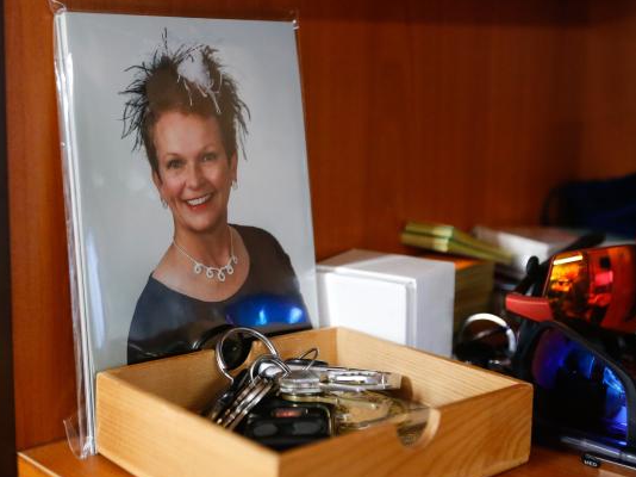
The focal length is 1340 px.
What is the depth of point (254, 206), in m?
0.732
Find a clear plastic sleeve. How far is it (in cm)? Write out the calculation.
Location: (179, 186)
Edge pixels: (89, 454), (189, 18)
Size in pixels = √((189 − 89)² + (454 − 18)²) = 447 px
True size ≈ 23.3 cm
Distance from the camera = focal length × true size / size in pixels = 1340 × 23.3 / 447 = 69.8 cm
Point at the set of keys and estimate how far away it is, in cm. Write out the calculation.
Location: (305, 398)
Edge pixels: (226, 389), (426, 410)
Size in pixels = √((426 − 226)² + (410 − 389)²) = 201 px
True size ≈ 9.7 cm
Distance from the camera = focal length × true size / size in pixels = 1340 × 9.7 / 201 = 64.7 cm
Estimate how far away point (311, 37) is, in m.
0.772
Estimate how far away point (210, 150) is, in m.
0.712
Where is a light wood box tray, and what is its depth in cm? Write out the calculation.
Location: (320, 468)
Edge pixels: (99, 450), (528, 435)
Size in pixels = √((528 − 99)² + (450 − 435)²) = 429 px
True size ≈ 19.1 cm
Distance from the camera = focal length × true size / size in pixels = 1340 × 19.1 / 429 = 59.7 cm
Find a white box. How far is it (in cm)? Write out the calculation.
Location: (390, 297)
Edge pixels: (317, 278), (451, 314)
Size in pixels = √((451 − 317)² + (314 − 278)²) = 139 px
True size ≈ 7.6 cm
Distance from the camera = focal length × true size / size in pixels = 1340 × 7.6 / 139 = 73.3 cm
